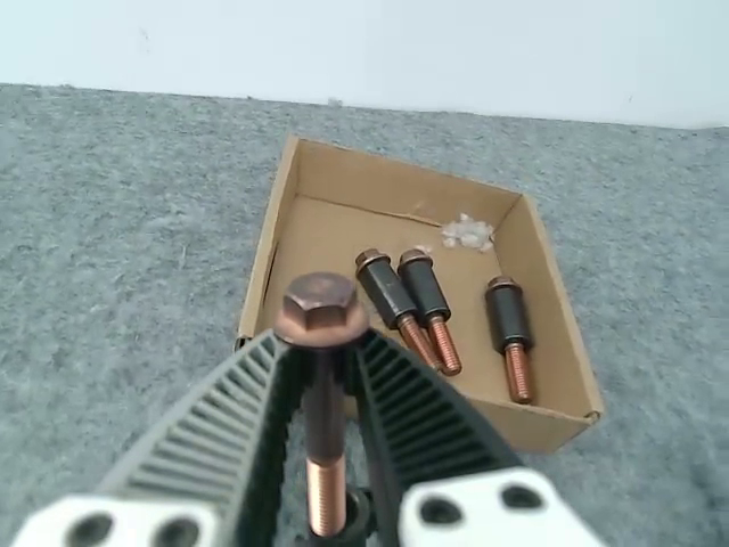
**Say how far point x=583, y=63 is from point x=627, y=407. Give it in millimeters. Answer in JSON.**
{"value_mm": 343}

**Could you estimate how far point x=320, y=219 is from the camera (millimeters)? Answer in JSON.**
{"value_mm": 315}

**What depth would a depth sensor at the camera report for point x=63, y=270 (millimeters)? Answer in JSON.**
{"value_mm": 245}

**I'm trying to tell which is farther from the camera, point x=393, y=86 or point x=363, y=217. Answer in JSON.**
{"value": "point x=393, y=86"}

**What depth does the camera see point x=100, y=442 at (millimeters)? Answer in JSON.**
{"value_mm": 194}

